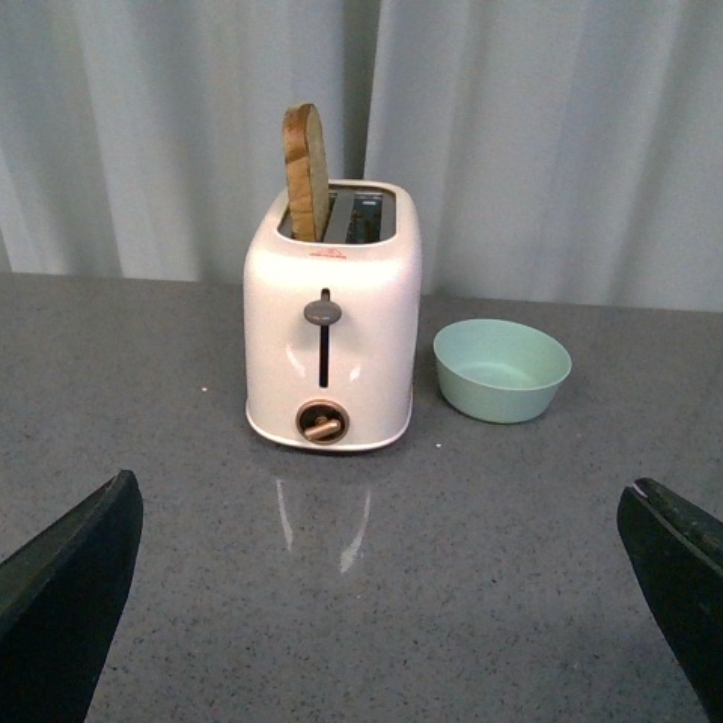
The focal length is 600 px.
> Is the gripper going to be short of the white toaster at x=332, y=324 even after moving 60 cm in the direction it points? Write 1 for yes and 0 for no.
0
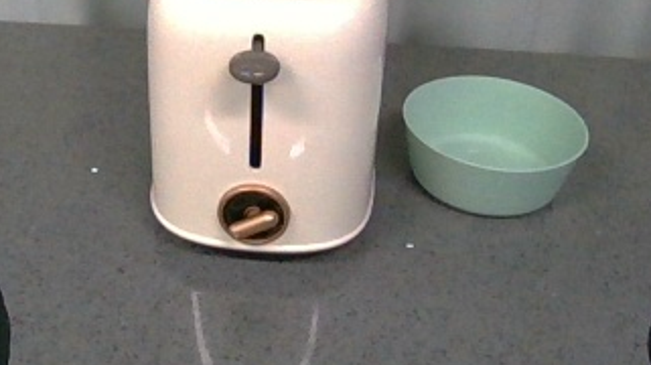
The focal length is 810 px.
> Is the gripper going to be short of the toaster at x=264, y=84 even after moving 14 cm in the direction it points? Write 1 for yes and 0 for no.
1
